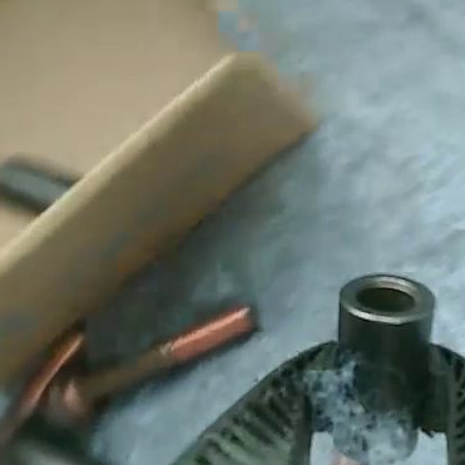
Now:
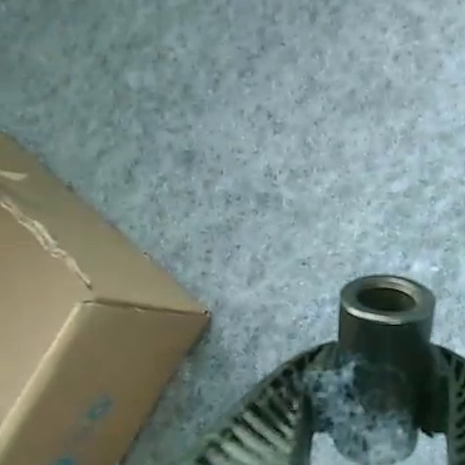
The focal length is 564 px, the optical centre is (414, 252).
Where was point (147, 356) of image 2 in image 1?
[246, 147]
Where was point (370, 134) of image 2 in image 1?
out of view
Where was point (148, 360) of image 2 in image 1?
[245, 151]
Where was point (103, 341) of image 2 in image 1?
[222, 114]
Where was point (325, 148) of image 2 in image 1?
out of view
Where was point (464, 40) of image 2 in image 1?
out of view
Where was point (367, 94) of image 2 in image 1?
out of view
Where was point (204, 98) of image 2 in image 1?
out of view
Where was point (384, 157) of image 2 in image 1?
out of view
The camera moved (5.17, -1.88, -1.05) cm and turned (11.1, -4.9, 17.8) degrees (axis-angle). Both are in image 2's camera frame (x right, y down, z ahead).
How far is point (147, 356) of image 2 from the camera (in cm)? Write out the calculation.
In image 1: (246, 147)
Lens distortion: small
With the camera's turn undone = (246, 147) rotated by (-11.1, 4.9, -17.8) degrees = (291, 304)
Disparity in x = 291 − 147 = 144 px
Pixels from centre = 291 − 414 = -123 px
Depth = (focal length × move right − pixels from centre × move ahead) / disparity = (564 × 5.17 − (-123) × (-1.05)) / 144 = (2915.88 − 129.15) / 144 = 2786.73 / 144 = 19.4 cm
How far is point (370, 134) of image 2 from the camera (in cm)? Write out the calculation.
In image 1: out of view, so can't triangulate
Depth ≈ 19.2 cm
